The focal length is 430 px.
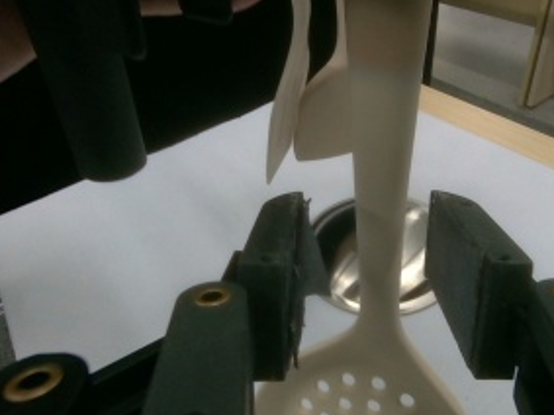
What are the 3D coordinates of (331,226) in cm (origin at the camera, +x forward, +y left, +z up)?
(38.9, -5.1, -1.7)

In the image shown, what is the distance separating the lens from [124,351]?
33.6 centimetres

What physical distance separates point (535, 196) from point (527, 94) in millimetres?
1577

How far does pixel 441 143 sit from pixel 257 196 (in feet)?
0.729

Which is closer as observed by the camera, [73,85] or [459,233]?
[459,233]

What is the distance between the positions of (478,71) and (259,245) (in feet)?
7.215

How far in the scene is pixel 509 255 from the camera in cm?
6.9

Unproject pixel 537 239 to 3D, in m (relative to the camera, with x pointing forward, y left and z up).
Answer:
(0.349, -0.228, -0.029)

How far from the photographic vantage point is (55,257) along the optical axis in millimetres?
423

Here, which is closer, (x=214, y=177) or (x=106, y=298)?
(x=106, y=298)

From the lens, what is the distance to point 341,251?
367 millimetres

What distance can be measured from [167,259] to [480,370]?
1.157 feet

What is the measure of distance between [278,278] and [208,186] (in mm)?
405

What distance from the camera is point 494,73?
189.6 cm

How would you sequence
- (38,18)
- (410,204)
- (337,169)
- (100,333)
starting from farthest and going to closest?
(337,169) → (410,204) → (100,333) → (38,18)

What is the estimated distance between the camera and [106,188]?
49.0cm

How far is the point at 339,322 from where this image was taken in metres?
0.324

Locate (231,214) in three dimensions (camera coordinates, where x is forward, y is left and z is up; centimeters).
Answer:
(43.3, 4.3, -0.7)

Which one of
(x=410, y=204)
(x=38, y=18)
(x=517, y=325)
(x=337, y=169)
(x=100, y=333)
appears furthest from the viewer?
(x=337, y=169)

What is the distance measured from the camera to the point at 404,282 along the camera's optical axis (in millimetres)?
338

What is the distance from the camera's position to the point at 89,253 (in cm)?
42.0

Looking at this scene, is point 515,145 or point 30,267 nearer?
point 30,267

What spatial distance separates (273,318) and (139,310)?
314mm
